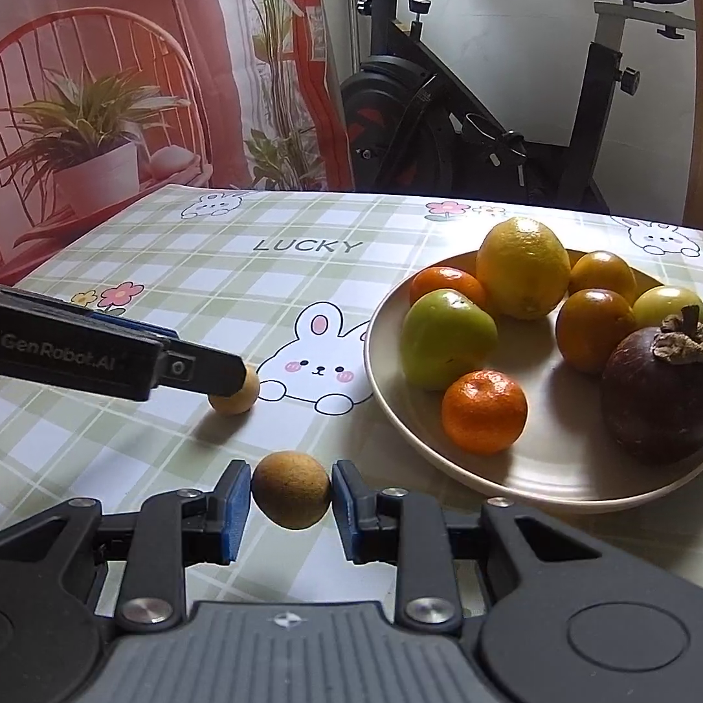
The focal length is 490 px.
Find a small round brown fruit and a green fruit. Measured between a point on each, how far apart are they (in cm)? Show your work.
Small round brown fruit: pixel (289, 481), depth ≈ 12.8 cm
Green fruit: pixel (447, 338), depth ≈ 20.4 cm
Offset in the image plane ≈ 8.1 cm
Depth offset = 20.4 - 12.8 = 7.6 cm
Total distance = √(offset in the image plane² + depth offset²) = √(8.1² + 7.6²) = 11.1 cm
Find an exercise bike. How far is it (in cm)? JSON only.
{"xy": [422, 134], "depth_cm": 105.8}
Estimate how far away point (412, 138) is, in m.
1.08
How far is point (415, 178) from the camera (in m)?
1.16
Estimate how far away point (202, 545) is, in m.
0.09
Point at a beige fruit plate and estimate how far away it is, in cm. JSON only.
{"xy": [562, 464], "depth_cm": 17.8}
